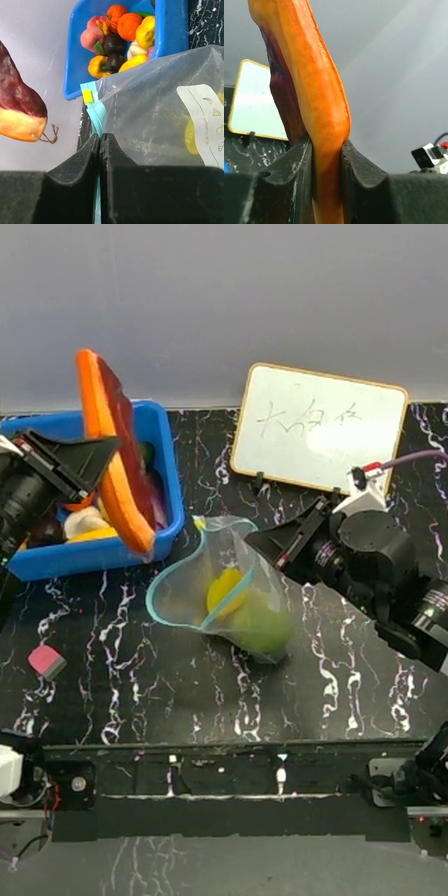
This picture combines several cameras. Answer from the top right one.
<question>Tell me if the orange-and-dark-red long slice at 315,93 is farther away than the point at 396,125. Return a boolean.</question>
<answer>false</answer>
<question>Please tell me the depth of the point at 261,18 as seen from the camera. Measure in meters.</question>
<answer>approximately 0.12 m</answer>
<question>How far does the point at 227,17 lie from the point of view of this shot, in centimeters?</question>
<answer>approximately 50 cm</answer>
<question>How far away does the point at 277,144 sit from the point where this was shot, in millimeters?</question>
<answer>approximately 636 mm</answer>
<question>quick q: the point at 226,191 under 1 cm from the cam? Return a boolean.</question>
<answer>false</answer>
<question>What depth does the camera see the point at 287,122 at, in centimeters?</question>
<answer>approximately 15 cm</answer>
